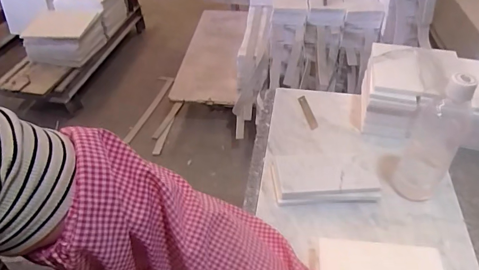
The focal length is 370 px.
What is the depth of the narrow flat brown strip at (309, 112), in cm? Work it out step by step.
Opposite edges: (300, 96), (315, 128)
Physical size ≈ 6.9 cm
Size in the image = √((315 − 300)² + (128 − 96)²) = 35 px
Depth = focal length × physical size ÷ size in the image = 370 × 6.9 ÷ 35 = 72.9 cm
